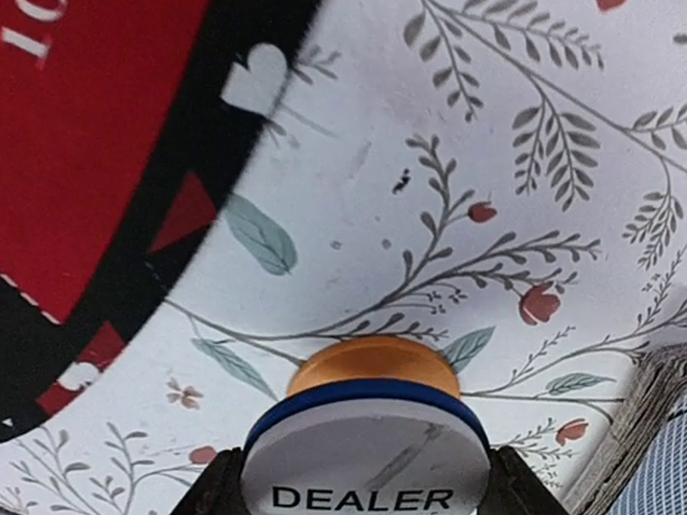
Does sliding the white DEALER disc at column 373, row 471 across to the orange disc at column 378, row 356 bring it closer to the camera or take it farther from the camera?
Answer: Farther
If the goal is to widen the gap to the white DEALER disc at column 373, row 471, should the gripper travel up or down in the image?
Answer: Down
